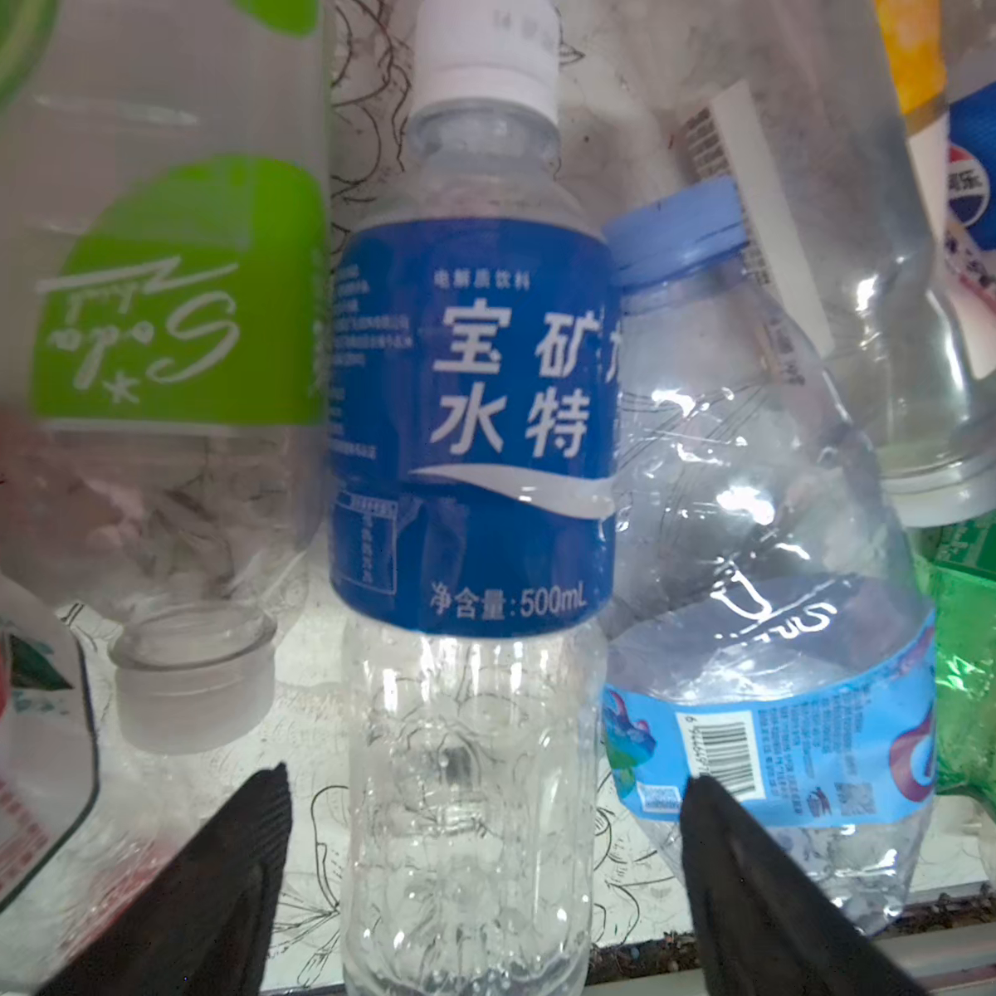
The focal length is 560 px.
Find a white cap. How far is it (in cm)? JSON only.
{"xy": [483, 43], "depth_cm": 10.9}
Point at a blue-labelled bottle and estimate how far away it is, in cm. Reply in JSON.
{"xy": [477, 299], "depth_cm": 9.8}
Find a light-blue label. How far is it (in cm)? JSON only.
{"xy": [826, 759], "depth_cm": 15.1}
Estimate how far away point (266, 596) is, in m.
0.12
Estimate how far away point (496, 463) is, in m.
0.10
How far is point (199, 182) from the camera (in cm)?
8.9
